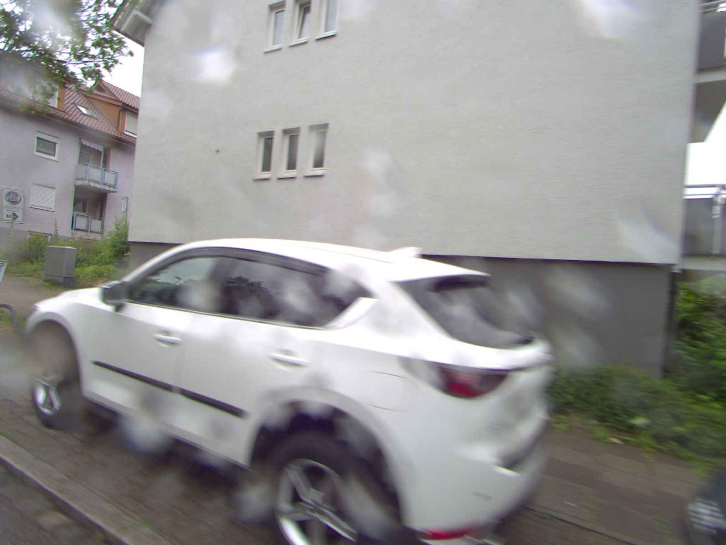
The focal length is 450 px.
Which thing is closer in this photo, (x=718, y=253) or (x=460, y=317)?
(x=460, y=317)

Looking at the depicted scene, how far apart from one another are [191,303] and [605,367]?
5.02 m

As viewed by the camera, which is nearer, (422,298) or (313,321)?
(422,298)

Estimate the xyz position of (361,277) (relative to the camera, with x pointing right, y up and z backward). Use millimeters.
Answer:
(-13, -26, -2426)

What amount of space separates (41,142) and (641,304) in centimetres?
2898

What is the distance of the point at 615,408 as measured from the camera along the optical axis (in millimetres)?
5238

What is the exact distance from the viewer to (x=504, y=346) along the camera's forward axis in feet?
7.17

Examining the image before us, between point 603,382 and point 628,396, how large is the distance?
0.94ft

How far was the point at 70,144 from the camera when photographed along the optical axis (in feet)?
83.3

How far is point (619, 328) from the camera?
6389mm

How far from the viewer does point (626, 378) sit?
17.7ft

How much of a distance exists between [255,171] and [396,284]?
815cm

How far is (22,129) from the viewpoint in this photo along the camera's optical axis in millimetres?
23238

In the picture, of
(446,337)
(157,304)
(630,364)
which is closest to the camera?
(446,337)

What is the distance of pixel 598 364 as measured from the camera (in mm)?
5704

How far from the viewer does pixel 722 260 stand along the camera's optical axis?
6658 millimetres

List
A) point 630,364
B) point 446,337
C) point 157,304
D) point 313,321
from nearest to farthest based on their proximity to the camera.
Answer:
point 446,337
point 313,321
point 157,304
point 630,364

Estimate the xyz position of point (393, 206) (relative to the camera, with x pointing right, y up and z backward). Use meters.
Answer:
(0.53, 1.13, -8.09)

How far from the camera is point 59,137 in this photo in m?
24.8

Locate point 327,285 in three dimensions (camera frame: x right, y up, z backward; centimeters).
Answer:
(-20, -7, -248)

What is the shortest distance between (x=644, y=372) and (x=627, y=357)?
116cm

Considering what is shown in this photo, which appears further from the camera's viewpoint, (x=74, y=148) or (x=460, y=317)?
(x=74, y=148)

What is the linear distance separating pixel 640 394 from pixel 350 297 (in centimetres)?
440
